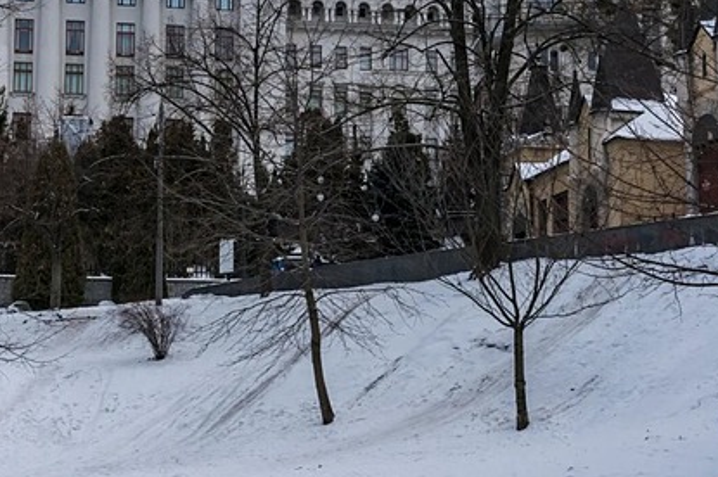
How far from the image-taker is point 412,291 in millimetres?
29811

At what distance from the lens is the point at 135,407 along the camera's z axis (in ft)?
99.0

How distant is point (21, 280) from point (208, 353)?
14.1m

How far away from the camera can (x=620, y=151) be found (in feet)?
108

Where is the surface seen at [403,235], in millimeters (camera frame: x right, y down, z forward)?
(1379, -78, 37654)

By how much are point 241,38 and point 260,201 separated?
20.3ft

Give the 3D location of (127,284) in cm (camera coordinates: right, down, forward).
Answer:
(-875, 173, 4585)

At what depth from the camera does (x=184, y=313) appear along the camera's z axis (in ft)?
118

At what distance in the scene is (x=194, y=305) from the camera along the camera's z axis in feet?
120

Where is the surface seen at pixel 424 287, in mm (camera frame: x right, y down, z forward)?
(1615, 1216, 30133)

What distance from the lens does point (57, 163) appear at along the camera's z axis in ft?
147

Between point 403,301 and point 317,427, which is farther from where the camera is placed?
point 403,301

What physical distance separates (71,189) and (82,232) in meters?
2.51

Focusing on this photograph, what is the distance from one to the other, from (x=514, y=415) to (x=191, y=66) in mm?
14738

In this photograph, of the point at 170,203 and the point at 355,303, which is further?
the point at 170,203

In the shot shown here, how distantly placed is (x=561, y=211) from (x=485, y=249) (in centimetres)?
585

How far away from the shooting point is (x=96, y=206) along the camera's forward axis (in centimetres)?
5003

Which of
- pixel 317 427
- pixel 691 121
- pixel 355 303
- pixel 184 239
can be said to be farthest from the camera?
pixel 184 239

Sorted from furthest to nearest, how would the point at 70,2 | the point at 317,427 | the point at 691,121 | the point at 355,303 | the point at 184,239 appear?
the point at 70,2, the point at 184,239, the point at 355,303, the point at 317,427, the point at 691,121

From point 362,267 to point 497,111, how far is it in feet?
29.7

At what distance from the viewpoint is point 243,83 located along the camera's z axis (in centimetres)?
3413

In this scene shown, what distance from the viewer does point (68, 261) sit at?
145 feet

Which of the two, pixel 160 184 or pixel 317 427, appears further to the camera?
pixel 160 184
